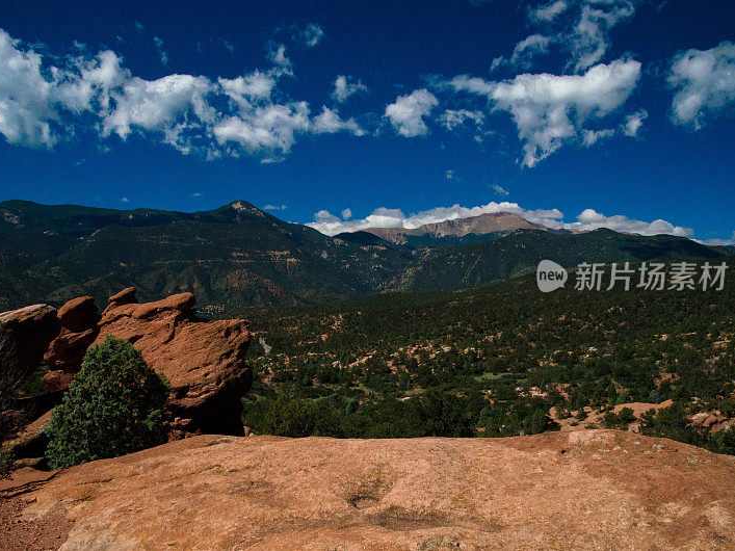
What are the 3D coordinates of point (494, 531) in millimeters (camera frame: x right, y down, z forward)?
(3503, 7175, 10382)

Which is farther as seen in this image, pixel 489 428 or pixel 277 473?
pixel 489 428

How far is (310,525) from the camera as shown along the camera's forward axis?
11.1 metres

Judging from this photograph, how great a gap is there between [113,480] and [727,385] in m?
81.5

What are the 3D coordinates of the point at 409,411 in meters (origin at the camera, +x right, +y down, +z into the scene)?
(5.32, 17.99, 48.55)

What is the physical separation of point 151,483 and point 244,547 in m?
8.28

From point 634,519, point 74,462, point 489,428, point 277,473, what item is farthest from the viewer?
point 489,428

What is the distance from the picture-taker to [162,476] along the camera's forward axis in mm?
16106

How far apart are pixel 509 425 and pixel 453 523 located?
48.9 m

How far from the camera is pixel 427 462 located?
15463mm

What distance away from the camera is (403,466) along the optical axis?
50.0 feet

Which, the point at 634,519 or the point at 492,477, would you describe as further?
the point at 492,477

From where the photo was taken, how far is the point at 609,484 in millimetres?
12519

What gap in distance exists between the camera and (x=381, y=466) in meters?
15.5

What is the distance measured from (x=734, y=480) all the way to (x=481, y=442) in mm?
8801

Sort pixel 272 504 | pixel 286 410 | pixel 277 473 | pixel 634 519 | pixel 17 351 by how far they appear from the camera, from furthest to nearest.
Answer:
pixel 286 410 → pixel 17 351 → pixel 277 473 → pixel 272 504 → pixel 634 519

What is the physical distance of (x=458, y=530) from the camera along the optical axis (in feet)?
32.4

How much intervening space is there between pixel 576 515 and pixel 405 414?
40.1m

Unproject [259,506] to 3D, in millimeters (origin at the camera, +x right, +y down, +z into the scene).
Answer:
(-3737, 7939, 12345)

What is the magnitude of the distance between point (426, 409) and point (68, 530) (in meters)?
40.2

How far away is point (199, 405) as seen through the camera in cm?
2755

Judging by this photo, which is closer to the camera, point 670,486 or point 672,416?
point 670,486

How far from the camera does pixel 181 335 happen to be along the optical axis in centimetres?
3220
